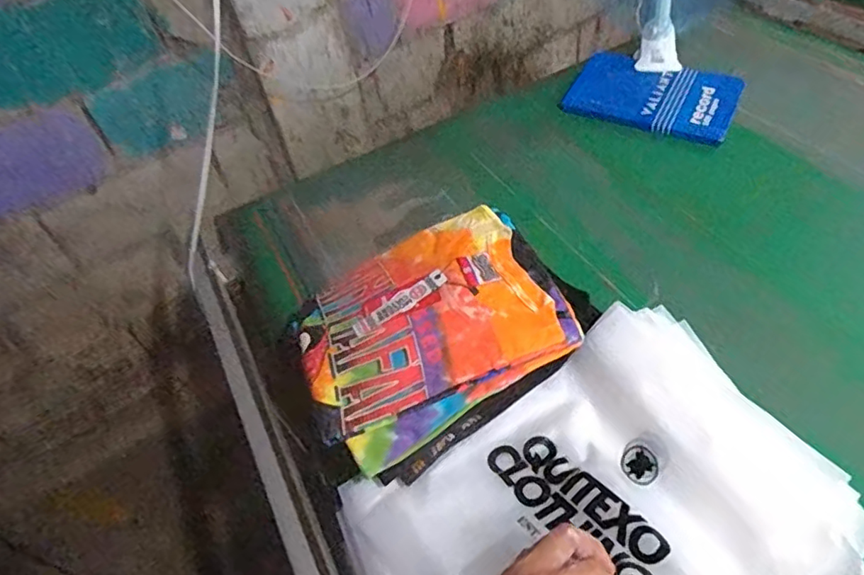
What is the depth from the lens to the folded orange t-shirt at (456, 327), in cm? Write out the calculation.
Edge pixels: (323, 442), (545, 267)
Physical span parallel to the image plane ~ 31.3 cm
Span in pixels = sqrt((545 - 323)**2 + (442 - 267)**2) = 283 px
Focal length ~ 570 px
Distance from the camera = focal length * physical span / span in pixels = 570 * 31.3 / 283 = 63.0 cm
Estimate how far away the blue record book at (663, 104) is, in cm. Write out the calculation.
Edge pixels: (575, 79), (734, 114)
Physical span parallel to the image plane ~ 29.8 cm
Span in pixels = sqrt((734 - 575)**2 + (114 - 79)**2) = 163 px
Distance from the camera = focal length * physical span / span in pixels = 570 * 29.8 / 163 = 104.2 cm
